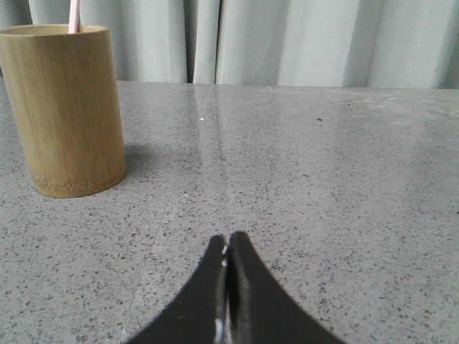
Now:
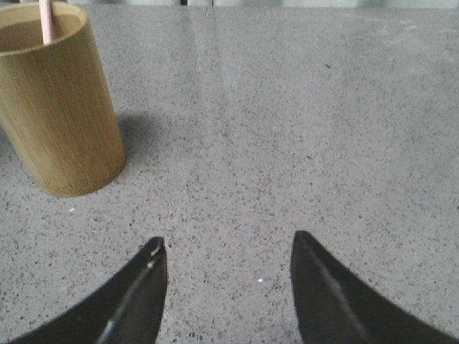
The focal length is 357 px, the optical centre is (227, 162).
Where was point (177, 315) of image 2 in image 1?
[168, 289]
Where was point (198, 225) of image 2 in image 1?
[195, 220]
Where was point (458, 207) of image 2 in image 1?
[458, 212]
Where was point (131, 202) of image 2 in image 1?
[128, 202]
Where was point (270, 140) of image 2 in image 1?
[267, 163]
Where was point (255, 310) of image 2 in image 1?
hidden
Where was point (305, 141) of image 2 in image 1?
[301, 165]
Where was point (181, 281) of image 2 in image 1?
[174, 262]
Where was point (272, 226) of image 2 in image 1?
[270, 222]
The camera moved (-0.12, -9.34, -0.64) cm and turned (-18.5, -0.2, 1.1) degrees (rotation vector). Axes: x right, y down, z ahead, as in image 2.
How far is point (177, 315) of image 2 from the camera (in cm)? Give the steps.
In image 1: (168, 289)
Lens distortion: small
Without the rotation = (168, 289) rotated by (18.5, 0.2, -1.1) degrees = (174, 170)
Shift in y = 170 - 315 = -145 px
Pixels from centre = 170 - 162 = 8 px
Depth = (focal length * move down - pixels from centre * move ahead) / shift = (357 * (-9.34) - 8 * (-0.64)) / (-145) = (-3334.38 - (-5.12)) / (-145) = -3329.26 / (-145) = 23.0 cm
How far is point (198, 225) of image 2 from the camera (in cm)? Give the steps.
In image 1: (195, 220)
Lens distortion: small
Without the rotation = (195, 220) rotated by (18.5, 0.2, -1.1) degrees = (196, 104)
Shift in y = 104 - 225 = -121 px
Pixels from centre = 104 - 162 = -58 px
Depth = (focal length * move down - pixels from centre * move ahead) / shift = (357 * (-9.34) - (-58) * (-0.64)) / (-121) = (-3334.38 - 37.12) / (-121) = -3371.5 / (-121) = 27.9 cm
